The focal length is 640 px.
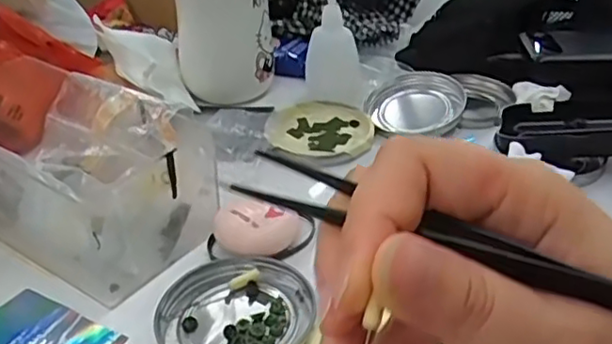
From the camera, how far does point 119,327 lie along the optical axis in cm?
34.0

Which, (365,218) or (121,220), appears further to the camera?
(121,220)

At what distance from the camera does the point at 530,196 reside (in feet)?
0.542

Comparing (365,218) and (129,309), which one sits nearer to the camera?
(365,218)

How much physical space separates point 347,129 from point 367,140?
0.033m

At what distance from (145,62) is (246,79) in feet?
0.274

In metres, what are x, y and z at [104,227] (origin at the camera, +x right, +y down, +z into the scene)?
(-0.102, 0.028, 0.337)

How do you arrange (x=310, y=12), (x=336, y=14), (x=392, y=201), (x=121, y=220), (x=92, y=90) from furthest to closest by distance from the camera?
(x=310, y=12)
(x=336, y=14)
(x=92, y=90)
(x=121, y=220)
(x=392, y=201)

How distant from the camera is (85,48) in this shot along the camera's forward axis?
49.7 cm

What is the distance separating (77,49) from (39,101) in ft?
0.169

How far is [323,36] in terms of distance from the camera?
497mm

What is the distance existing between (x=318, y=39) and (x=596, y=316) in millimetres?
379

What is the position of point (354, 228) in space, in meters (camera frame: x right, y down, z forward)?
(0.012, 0.014, 0.155)

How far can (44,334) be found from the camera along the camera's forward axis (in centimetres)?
33.8

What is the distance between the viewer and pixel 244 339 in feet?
1.067

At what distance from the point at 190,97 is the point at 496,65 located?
0.843 ft

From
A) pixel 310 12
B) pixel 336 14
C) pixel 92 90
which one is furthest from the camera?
pixel 310 12

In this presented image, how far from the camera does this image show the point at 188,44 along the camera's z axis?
0.519 meters

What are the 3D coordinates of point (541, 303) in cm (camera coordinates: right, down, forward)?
(5.8, 3.2, 15.4)

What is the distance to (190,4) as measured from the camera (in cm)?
49.4

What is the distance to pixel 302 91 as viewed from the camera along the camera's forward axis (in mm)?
549

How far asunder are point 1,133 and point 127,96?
4.63 inches

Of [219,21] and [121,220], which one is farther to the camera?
[219,21]
